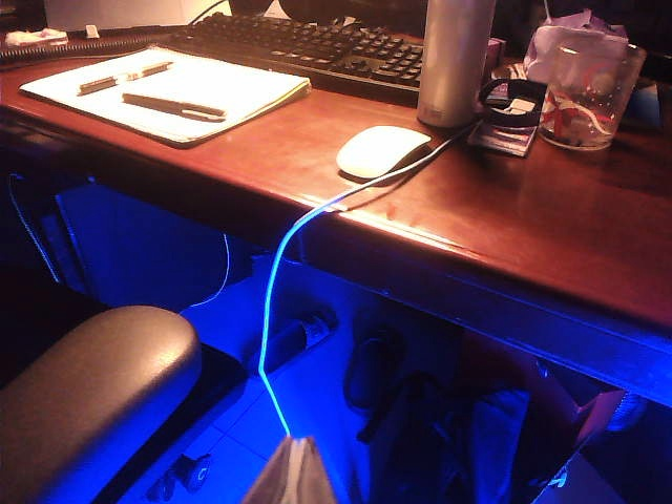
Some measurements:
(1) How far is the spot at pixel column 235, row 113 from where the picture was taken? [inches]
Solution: 20.8 in.
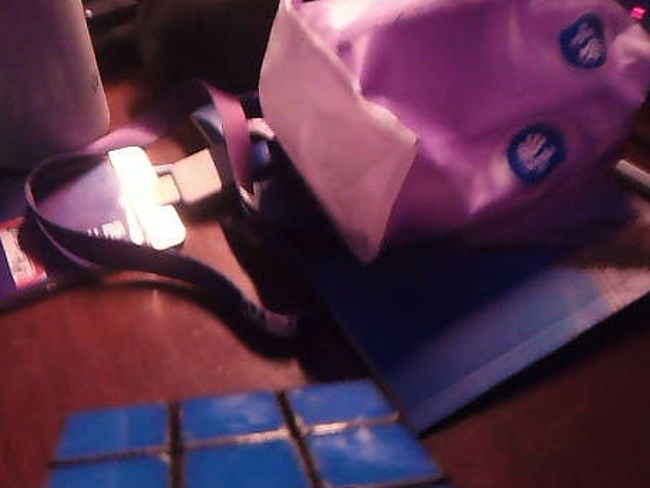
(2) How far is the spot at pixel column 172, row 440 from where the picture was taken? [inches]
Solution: 4.0 in.
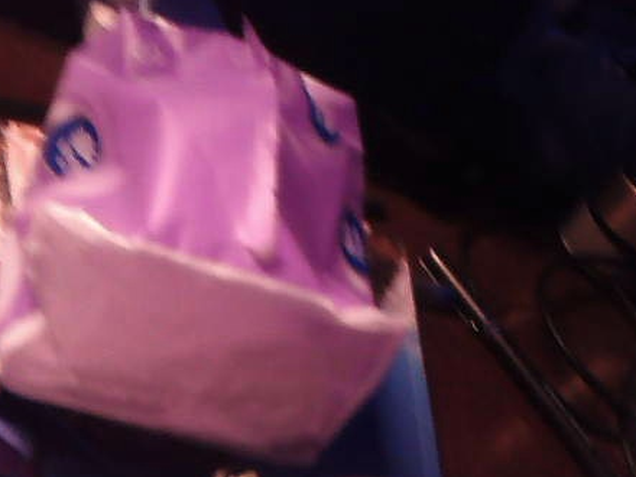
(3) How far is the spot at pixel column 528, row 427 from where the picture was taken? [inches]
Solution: 11.4 in.
